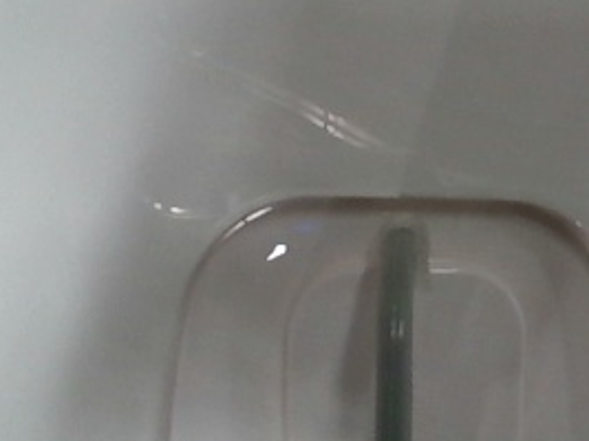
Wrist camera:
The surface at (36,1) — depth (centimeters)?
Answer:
19 centimeters
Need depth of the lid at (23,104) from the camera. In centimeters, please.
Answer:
19 centimeters
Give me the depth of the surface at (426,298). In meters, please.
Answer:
0.20 meters
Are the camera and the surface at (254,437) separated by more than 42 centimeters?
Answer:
no
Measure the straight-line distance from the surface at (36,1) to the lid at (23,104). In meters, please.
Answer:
0.02 meters
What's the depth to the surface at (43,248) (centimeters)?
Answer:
20 centimeters
